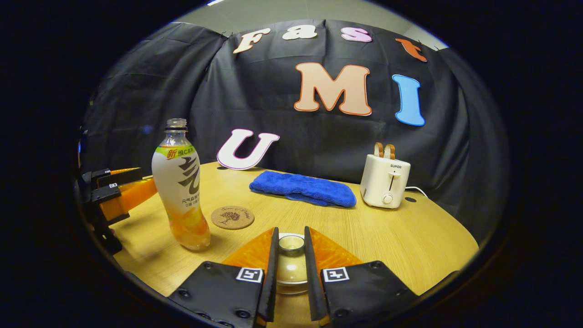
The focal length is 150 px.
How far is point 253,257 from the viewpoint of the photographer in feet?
0.284

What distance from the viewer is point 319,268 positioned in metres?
0.074

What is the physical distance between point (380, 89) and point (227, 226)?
85.4 cm

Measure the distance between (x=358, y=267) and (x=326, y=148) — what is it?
66.8cm

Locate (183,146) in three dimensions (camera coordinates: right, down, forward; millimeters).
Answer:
(-127, -29, 134)

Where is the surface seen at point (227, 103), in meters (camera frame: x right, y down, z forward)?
(-0.436, -0.488, 0.822)

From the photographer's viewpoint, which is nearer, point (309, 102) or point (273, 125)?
point (309, 102)

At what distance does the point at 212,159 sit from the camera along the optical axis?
934 millimetres

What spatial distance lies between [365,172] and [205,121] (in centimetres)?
108.8

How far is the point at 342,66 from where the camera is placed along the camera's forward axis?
567 mm

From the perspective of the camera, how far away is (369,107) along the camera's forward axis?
575 millimetres

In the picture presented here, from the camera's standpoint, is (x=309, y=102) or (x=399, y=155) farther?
(x=309, y=102)

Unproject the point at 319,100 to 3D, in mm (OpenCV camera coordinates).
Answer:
(132, -379, 652)

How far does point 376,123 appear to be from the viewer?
578 millimetres

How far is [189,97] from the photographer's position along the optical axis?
78.2 centimetres

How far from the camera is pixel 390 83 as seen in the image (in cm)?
49.7

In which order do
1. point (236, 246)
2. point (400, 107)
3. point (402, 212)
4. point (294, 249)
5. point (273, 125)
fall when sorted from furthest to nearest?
point (273, 125) → point (400, 107) → point (402, 212) → point (236, 246) → point (294, 249)

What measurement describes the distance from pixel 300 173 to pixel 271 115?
0.396 m

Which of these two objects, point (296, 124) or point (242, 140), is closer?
point (296, 124)

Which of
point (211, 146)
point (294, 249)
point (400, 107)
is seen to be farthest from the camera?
point (211, 146)

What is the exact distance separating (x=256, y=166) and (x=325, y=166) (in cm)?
38.8

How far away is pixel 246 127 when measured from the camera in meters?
0.805

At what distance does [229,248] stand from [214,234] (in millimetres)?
51
